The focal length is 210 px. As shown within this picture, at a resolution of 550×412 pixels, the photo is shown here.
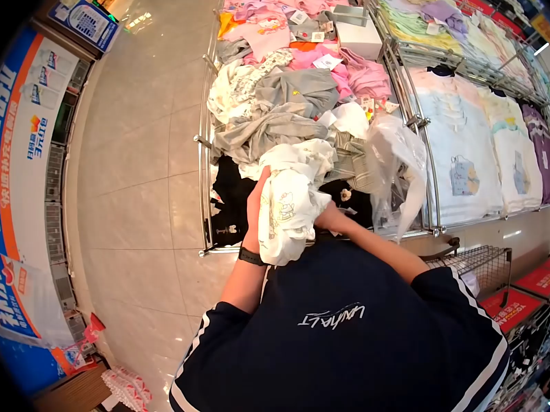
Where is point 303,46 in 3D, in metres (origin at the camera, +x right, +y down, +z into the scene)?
(0.099, -0.657, 0.677)

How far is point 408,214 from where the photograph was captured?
448mm

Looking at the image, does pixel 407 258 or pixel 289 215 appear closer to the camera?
pixel 289 215

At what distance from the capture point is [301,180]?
31.6 centimetres

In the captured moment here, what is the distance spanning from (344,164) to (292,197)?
375 millimetres

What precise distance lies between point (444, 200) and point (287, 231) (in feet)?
2.281

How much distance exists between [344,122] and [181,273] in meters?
1.611

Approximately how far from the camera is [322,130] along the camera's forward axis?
580mm

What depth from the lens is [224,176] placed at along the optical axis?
746 millimetres

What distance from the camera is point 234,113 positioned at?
0.667m

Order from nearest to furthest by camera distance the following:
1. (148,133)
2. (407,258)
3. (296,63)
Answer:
(407,258) → (296,63) → (148,133)

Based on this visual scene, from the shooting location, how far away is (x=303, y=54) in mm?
592

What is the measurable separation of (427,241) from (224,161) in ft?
4.920

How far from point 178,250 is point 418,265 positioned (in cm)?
165.5

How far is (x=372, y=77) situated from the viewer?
2.020 feet

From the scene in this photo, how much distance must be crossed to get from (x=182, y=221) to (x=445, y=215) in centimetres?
169.6

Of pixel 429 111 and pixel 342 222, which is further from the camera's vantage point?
pixel 429 111

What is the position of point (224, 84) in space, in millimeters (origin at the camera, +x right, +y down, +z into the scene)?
(-197, -449, 672)

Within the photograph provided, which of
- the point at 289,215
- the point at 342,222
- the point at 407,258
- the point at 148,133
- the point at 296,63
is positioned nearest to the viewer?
the point at 289,215

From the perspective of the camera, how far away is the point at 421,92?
630 mm

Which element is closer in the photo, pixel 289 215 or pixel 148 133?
pixel 289 215

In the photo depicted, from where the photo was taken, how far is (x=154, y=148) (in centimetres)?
169.5

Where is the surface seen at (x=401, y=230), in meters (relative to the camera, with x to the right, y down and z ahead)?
(0.330, 0.064, 0.480)
